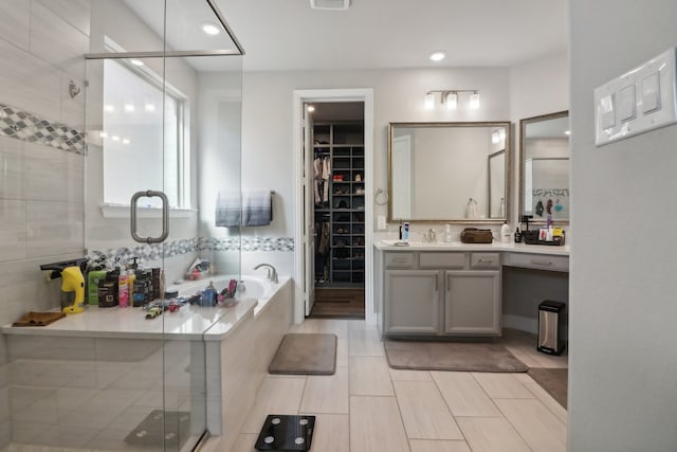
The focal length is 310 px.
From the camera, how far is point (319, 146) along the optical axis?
16.3ft

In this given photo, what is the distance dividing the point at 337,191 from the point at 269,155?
2.06 meters

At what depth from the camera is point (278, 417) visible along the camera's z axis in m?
1.75

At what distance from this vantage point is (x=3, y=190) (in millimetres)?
1303

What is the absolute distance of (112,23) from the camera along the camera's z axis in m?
1.76

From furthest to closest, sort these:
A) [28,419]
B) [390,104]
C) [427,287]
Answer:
[390,104]
[427,287]
[28,419]

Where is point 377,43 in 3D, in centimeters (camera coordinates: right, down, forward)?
(34, -159, 274)

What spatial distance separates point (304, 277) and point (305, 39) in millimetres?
2235

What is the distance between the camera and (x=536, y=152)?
298 cm

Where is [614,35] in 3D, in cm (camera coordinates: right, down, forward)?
(52, -36, 59)

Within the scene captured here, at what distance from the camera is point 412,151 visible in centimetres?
320

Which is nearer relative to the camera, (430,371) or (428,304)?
(430,371)

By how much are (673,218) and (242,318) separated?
1726mm

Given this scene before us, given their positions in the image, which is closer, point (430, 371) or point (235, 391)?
point (235, 391)

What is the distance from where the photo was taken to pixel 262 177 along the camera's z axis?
3.26 metres

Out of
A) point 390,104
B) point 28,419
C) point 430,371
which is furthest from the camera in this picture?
point 390,104

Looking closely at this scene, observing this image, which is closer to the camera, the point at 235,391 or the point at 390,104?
the point at 235,391

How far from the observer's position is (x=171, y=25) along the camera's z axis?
1.64m

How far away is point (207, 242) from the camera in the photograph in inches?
76.2

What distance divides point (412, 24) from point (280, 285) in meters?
2.46

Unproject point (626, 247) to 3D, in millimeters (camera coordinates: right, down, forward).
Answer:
(513, 38, 556)

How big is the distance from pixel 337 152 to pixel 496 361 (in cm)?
378

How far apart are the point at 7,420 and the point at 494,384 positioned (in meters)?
2.56
